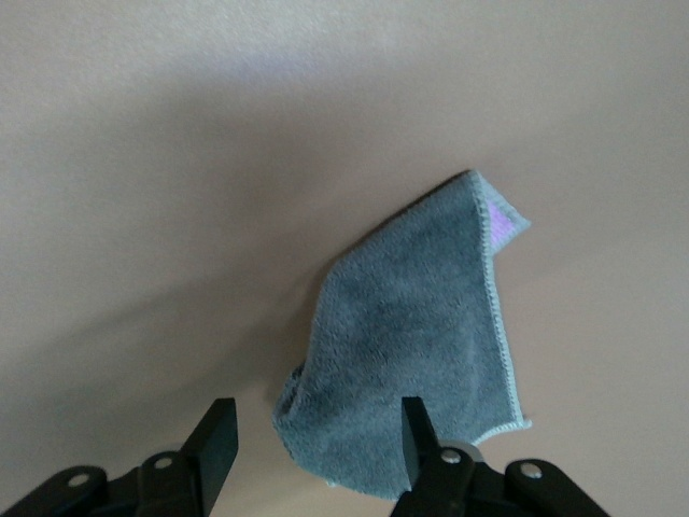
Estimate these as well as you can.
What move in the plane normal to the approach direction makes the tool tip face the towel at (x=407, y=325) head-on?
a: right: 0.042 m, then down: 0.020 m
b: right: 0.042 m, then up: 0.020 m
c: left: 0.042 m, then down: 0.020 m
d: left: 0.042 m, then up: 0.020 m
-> b
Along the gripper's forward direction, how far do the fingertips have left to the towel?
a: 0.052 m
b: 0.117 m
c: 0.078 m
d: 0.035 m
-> a
